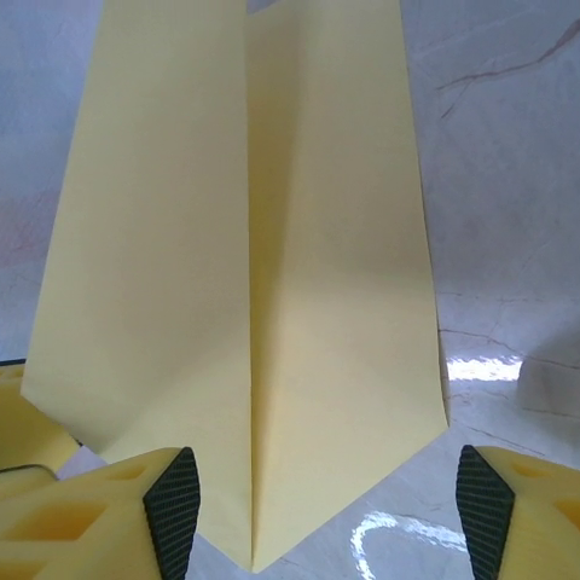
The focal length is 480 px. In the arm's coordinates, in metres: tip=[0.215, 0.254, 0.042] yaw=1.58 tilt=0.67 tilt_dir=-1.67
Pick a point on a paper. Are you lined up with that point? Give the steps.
Paper: at (140, 355)
Going straight down, the gripper lands at: (410, 392)
Offset right in the image ≈ -0.077 m
Offset up in the image ≈ -0.004 m
Image right, in the arm's axes = (cos(yaw), sin(yaw)) = (cos(1.58), sin(1.58)) = (-0.009, 1.000)
Image up, in the arm's axes = (-sin(yaw), cos(yaw)) = (-1.000, -0.009)
Move = offset right · image right + offset up · image up = -0.077 · (-0.009, 1.000) + (-0.004) · (-1.000, -0.009) = (0.005, -0.077) m
Target = tip + move = (0.215, 0.254) + (0.005, -0.077) = (0.220, 0.177) m
Length of the move = √(0.005² + (-0.077)²) = 0.077 m
Lined up (within 0.02 m)? 0.077 ≥ 0.02, so no
